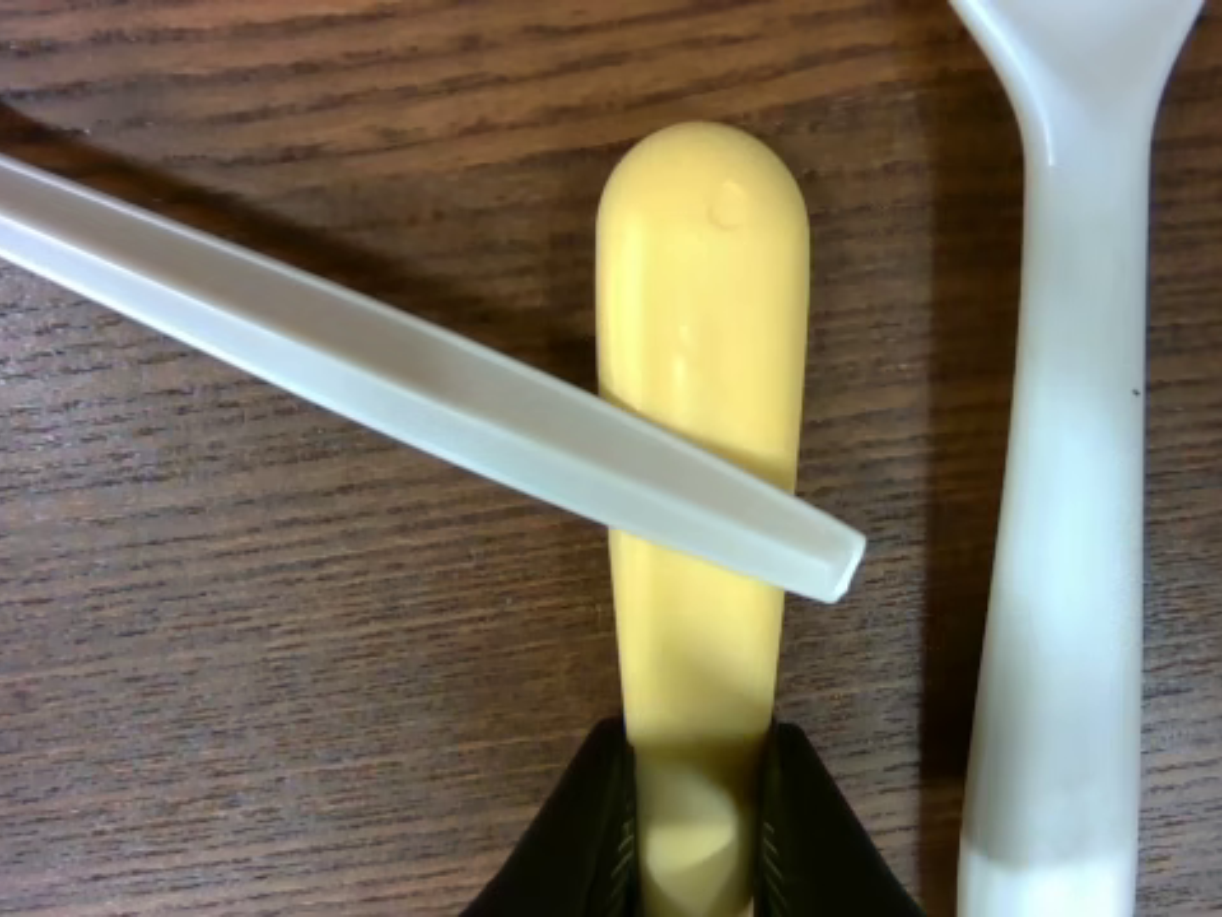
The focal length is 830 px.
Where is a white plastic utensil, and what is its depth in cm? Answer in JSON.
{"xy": [332, 345], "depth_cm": 8.0}
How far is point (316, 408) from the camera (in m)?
0.088
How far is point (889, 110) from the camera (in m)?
0.088
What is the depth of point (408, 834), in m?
0.097
